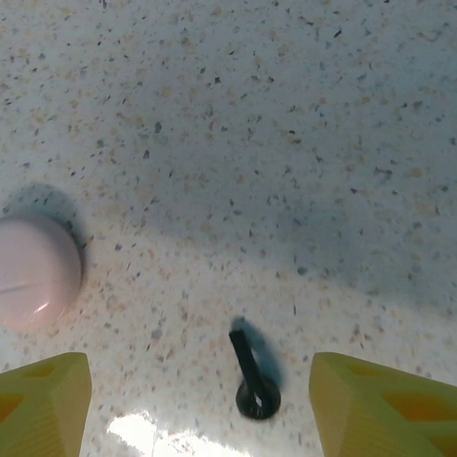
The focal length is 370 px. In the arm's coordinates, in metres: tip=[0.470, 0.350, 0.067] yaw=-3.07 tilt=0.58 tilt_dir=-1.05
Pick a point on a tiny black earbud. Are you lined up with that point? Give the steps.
Tiny black earbud: at (254, 386)
Spot straight below the gripper: (233, 332)
Error right in the picture ≈ 0.008 m
Error up in the picture ≈ -0.018 m
Picture right, in the arm's axes = (cos(yaw), sin(yaw)) = (cos(-3.07), sin(-3.07)) = (-0.997, -0.072)
Picture up, in the arm's axes = (-sin(yaw), cos(yaw)) = (0.072, -0.997)
Move = error right · picture right + error up · picture up = 0.008 · (-0.997, -0.072) + (-0.018) · (0.072, -0.997) = (-0.009, 0.017) m
New position = tip + move = (0.470, 0.350) + (-0.009, 0.017) = (0.461, 0.367) m
Distance to move = √((-0.009)² + 0.017²) = 0.019 m
Lined up (within 0.02 m)? 0.019 < 0.02, so yes
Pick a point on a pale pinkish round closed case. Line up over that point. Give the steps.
Pale pinkish round closed case: at (28, 271)
Spot straight below the gripper: (233, 332)
Error right in the picture ≈ -0.079 m
Error up in the picture ≈ 0.023 m
Picture right, in the arm's axes = (cos(yaw), sin(yaw)) = (cos(-3.07), sin(-3.07)) = (-0.997, -0.072)
Picture up, in the arm's axes = (-sin(yaw), cos(yaw)) = (0.072, -0.997)
Move = error right · picture right + error up · picture up = -0.079 · (-0.997, -0.072) + 0.023 · (0.072, -0.997) = (0.080, -0.017) m
New position = tip + move = (0.470, 0.350) + (0.080, -0.017) = (0.550, 0.333) m
Distance to move = √(0.080² + (-0.017)²) = 0.082 m
Lined up before the move (within 0.02 m)? 0.082 ≥ 0.02, so no
